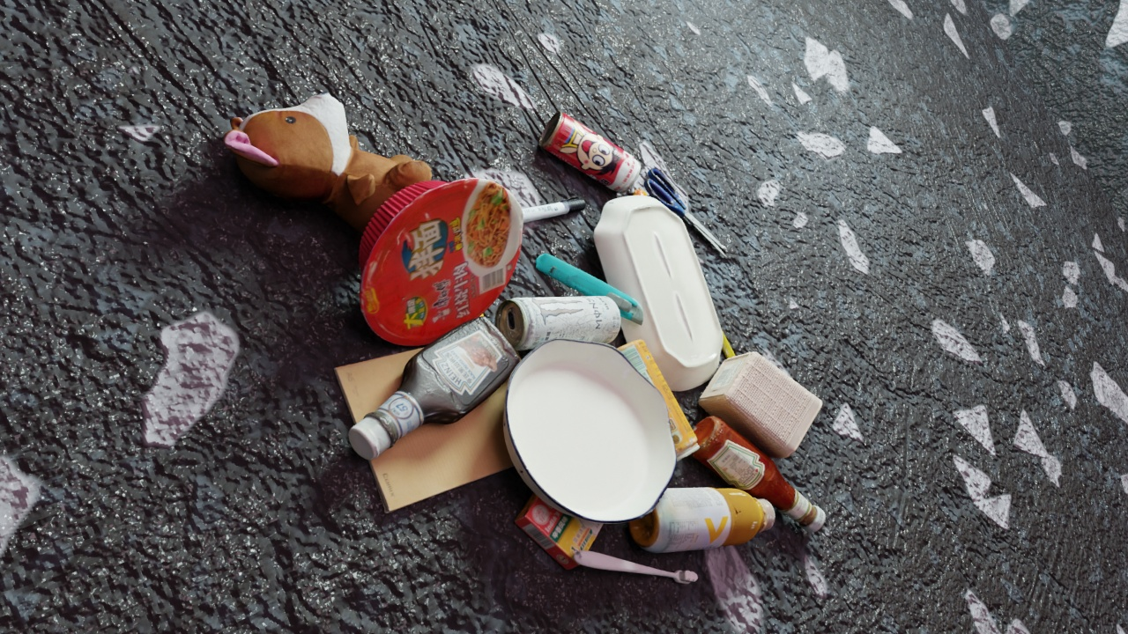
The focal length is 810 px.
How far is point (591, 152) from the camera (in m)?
1.056
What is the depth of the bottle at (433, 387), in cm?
79.9
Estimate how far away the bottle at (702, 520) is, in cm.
91.7
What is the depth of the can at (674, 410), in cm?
95.0
